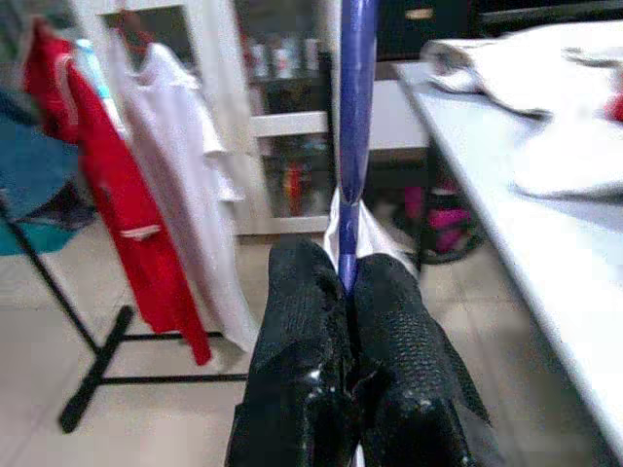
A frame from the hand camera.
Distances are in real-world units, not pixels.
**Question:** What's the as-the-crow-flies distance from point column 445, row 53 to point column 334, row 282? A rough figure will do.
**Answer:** 55 centimeters

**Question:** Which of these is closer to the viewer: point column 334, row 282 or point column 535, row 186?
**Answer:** Point column 334, row 282

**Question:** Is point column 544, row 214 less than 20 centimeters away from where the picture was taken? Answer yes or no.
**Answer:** No

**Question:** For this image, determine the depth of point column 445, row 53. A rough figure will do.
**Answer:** 53 centimeters

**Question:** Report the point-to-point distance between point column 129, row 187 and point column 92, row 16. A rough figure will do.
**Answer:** 74 centimeters

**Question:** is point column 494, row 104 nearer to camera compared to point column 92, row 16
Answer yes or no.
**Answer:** Yes

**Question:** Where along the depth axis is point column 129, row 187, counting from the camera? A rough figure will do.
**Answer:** 65 centimeters

